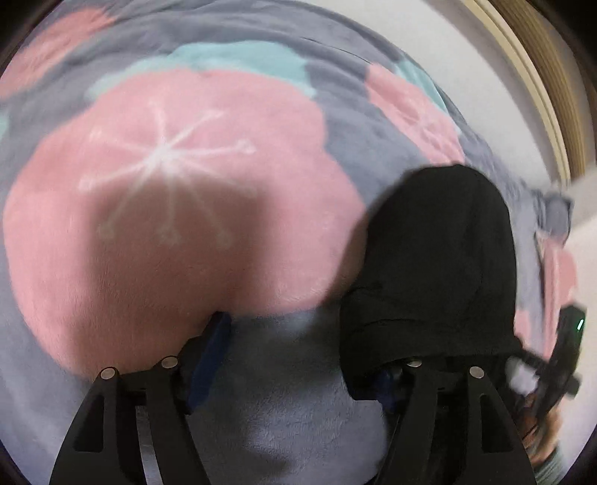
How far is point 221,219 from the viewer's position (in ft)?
0.340

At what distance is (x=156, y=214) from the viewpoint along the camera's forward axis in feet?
0.298

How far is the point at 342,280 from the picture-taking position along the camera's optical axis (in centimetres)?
12.3

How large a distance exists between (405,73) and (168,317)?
1.379ft

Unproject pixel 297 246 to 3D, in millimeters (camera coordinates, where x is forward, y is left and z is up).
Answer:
(116, -2, 3)

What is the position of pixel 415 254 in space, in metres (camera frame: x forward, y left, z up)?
(0.124, -0.072, -0.002)

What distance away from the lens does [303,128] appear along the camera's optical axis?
0.468 ft

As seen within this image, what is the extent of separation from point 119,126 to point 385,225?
0.597ft

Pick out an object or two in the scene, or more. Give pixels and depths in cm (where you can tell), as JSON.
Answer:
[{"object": "grey fleece blanket", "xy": [283, 391], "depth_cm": 9.3}, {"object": "black garment", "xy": [436, 261]}, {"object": "white wall", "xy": [485, 93]}]

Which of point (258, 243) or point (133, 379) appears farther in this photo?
point (258, 243)

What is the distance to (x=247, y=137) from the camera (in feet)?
0.400

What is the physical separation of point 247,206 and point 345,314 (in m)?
0.073

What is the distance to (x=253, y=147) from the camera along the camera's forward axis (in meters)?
0.121

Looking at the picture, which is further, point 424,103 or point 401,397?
point 424,103

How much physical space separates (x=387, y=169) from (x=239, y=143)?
0.391 ft

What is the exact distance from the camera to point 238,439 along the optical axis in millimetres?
77

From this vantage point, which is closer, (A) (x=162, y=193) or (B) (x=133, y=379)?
(B) (x=133, y=379)

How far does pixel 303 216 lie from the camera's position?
12.1cm
